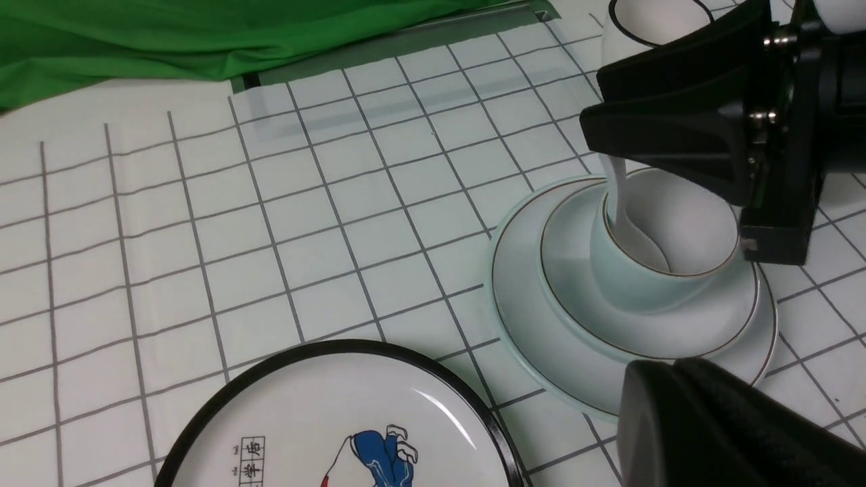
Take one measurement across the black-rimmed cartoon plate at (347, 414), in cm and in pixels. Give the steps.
Physical span: about 15.8 cm
Edges: (197, 413), (490, 413)
Apparent span = 490 - 197 = 293 px
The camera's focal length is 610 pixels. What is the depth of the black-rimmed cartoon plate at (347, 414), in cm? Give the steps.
Distance from the camera = focal length * physical span / apparent span = 610 * 15.8 / 293 = 32.9 cm
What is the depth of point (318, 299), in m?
0.396
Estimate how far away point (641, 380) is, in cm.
10.7
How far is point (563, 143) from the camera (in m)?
0.481
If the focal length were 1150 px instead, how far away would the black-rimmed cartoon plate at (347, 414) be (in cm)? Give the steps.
Distance from the camera = focal length * physical span / apparent span = 1150 * 15.8 / 293 = 62.0 cm
